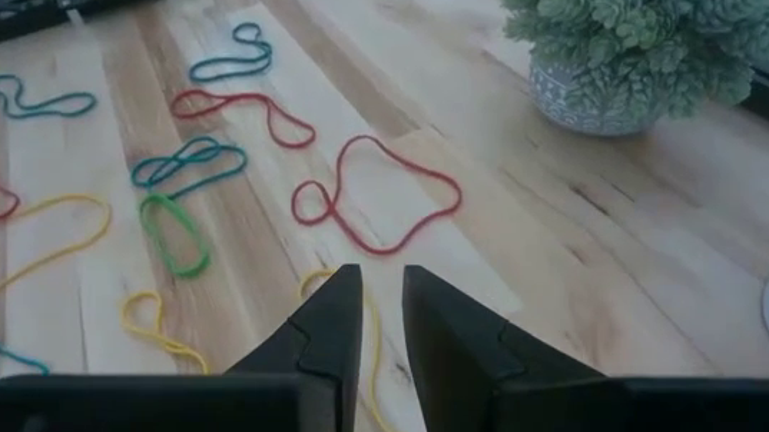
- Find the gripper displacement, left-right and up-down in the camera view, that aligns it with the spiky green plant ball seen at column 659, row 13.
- 145 mm right, 63 mm up
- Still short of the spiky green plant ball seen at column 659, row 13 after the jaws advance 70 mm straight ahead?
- Yep
